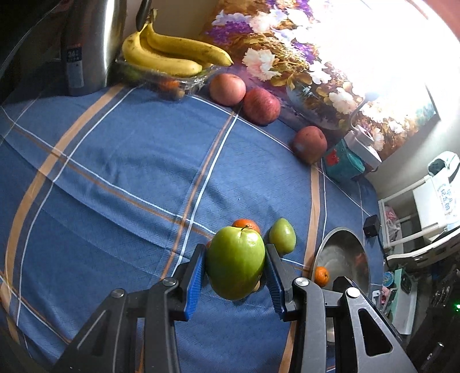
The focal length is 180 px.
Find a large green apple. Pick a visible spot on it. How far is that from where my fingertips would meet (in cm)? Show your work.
Where the fingertips would meet: at (232, 247), depth ≈ 13.1 cm
Large green apple: at (235, 262), depth ≈ 9.5 cm
Forward = object depth - fingertip depth = 9.5 - 13.1 = -3.6 cm
Right of the fingertips ≈ 0.2 cm
Down from the fingertips ≈ -0.1 cm
Straight-line distance = sqrt(forward^2 + right^2 + down^2) = sqrt((-3.6)^2 + 0.2^2 + (-0.1)^2) = 3.6 cm
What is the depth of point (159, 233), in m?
0.188
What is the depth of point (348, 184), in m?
0.424
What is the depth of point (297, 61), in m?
0.259
